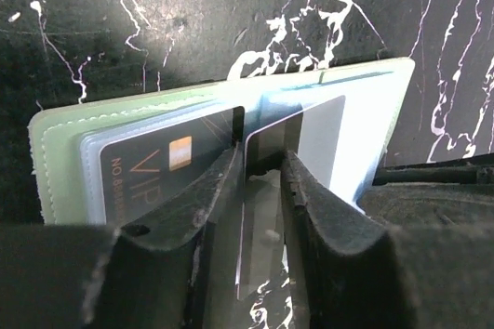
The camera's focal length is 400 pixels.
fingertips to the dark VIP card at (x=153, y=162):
1.6 inches
